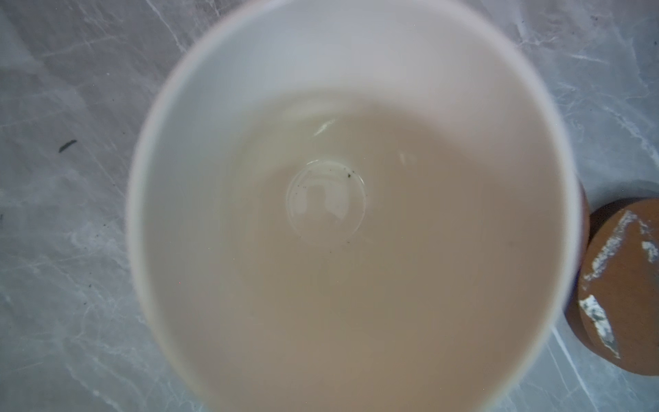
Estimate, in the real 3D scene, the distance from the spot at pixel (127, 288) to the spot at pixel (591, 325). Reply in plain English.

The distance separating the spot at pixel (127, 288) and the spot at pixel (591, 325) is roughly 0.297m.

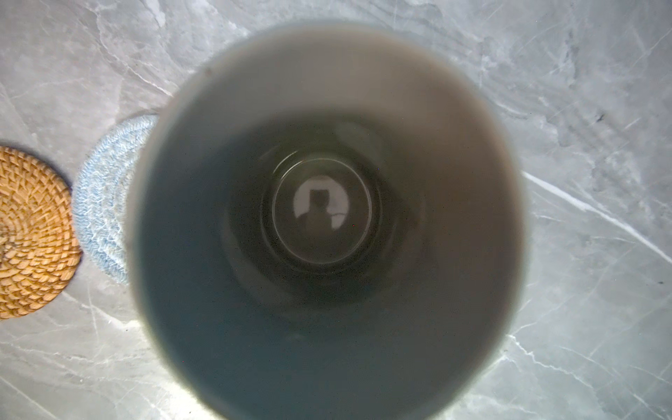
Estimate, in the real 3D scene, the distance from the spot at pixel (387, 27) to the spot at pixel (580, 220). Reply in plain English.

The distance separating the spot at pixel (387, 27) and the spot at pixel (580, 220) is roughly 0.194m.

